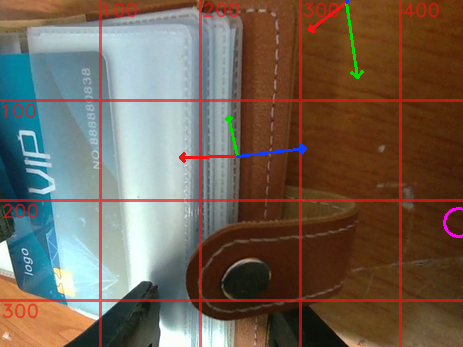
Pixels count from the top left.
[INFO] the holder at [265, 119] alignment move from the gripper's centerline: Right by 11 mm / up by 54 mm
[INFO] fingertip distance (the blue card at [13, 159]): 78 mm
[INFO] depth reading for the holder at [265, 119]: 72 mm
